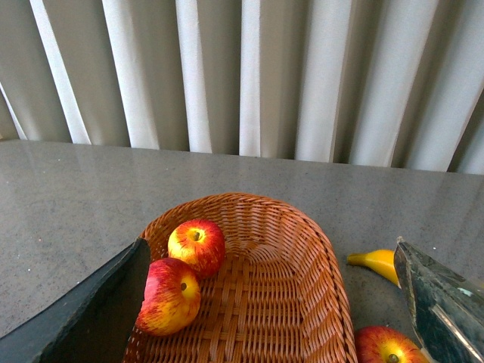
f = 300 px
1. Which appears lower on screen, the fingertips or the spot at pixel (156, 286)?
the spot at pixel (156, 286)
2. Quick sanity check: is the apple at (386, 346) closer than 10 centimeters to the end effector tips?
no
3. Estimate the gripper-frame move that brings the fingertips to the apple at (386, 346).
11.8 centimeters to the right / 18.2 centimeters down / 7.8 centimeters forward
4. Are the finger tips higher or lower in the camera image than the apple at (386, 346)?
higher
